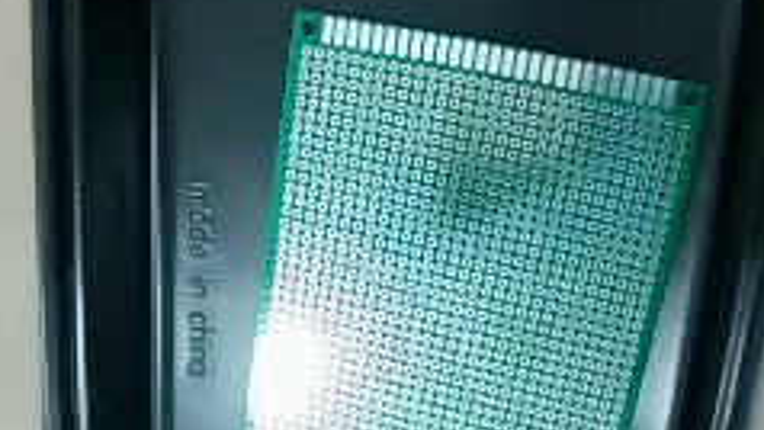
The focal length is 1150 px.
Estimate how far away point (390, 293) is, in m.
0.234
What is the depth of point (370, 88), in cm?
22.0
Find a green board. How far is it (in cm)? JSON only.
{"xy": [476, 197], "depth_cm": 22.2}
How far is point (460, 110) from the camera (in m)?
0.217
